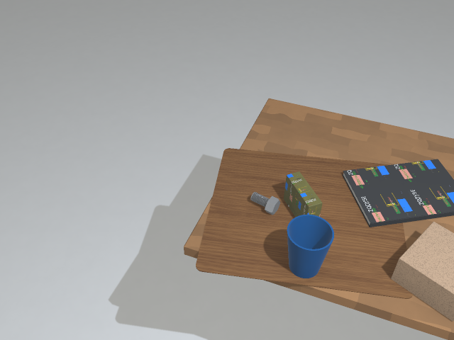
the book seen at [402, 192] camera distance = 38.9 inches
measured depth of the box seen at [301, 196] = 35.4 inches
camera depth of the point at [444, 194] = 38.7 inches
